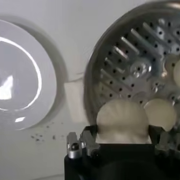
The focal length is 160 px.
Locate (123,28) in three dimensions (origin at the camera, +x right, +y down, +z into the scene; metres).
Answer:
(0.062, -0.116, 0.293)

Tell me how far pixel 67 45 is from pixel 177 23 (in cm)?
29.2

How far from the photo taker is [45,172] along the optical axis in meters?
0.607

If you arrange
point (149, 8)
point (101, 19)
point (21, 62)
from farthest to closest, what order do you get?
1. point (21, 62)
2. point (101, 19)
3. point (149, 8)

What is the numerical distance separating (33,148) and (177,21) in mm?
569

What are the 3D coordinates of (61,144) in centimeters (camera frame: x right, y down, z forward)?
(-9.5, 18.8, 56.7)

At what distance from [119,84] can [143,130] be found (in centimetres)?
13.6

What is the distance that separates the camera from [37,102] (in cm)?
51.8

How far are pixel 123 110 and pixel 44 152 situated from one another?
17.83 inches

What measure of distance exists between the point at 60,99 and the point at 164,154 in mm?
409

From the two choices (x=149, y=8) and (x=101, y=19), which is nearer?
(x=149, y=8)

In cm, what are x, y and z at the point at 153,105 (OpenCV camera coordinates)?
(13.2, 3.2, 31.4)

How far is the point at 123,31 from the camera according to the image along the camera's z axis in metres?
0.298

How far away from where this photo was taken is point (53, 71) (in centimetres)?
46.1

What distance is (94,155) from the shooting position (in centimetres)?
14.9

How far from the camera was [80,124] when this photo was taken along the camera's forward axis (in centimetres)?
53.8

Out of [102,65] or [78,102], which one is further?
[102,65]

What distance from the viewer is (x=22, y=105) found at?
0.530 meters

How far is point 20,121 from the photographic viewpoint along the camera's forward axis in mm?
544

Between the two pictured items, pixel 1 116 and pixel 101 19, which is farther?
pixel 1 116

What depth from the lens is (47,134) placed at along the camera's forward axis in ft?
1.833

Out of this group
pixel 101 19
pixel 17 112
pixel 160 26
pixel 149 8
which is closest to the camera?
pixel 149 8

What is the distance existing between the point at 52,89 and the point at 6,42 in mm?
175
